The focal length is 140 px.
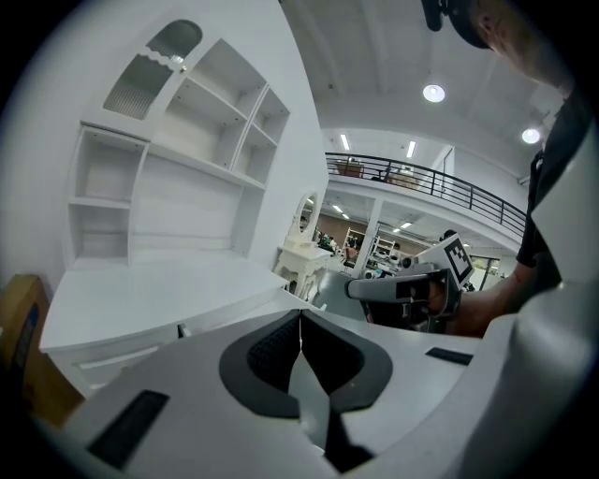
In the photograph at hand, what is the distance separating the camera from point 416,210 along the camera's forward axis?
3.311m

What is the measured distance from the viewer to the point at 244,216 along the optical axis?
3.261 ft

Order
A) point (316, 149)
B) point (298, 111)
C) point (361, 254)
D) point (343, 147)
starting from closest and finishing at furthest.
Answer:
point (298, 111)
point (316, 149)
point (361, 254)
point (343, 147)

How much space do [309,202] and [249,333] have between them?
7.549 ft

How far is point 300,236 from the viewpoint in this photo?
2.044 m

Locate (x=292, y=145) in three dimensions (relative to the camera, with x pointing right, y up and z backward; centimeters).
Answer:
(-6.1, 98.0, -130.0)

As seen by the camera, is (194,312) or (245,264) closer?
(194,312)

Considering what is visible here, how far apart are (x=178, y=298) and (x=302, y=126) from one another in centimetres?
180.4

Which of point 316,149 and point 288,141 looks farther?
point 316,149

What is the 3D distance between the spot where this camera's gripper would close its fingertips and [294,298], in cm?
71.6

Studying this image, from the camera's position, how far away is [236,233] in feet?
3.384

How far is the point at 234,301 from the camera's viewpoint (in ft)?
1.615

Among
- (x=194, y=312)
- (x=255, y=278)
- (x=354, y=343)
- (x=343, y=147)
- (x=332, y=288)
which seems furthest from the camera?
(x=343, y=147)

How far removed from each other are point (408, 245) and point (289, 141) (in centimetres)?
636.0

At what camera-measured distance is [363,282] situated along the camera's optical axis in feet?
0.592

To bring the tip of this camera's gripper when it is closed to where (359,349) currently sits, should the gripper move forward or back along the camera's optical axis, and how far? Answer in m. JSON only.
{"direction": "back", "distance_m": 0.055}

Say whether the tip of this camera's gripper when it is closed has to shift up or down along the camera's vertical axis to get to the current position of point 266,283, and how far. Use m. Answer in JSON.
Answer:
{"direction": "down", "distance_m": 0.177}

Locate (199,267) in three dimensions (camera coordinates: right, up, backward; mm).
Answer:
(-503, -138, -632)

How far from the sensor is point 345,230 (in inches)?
229.90

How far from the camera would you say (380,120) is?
318.4 cm

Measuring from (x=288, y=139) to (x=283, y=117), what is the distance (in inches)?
14.79

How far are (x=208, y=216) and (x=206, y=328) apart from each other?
69.2 cm

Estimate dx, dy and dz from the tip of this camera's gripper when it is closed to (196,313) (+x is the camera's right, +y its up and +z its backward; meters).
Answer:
(-0.324, -0.175, -0.241)

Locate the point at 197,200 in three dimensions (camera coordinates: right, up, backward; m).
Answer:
(-0.621, 0.243, -0.743)

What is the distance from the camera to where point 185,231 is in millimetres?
734

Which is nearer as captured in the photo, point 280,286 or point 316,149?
point 280,286

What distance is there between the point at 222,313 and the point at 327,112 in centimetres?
571.0
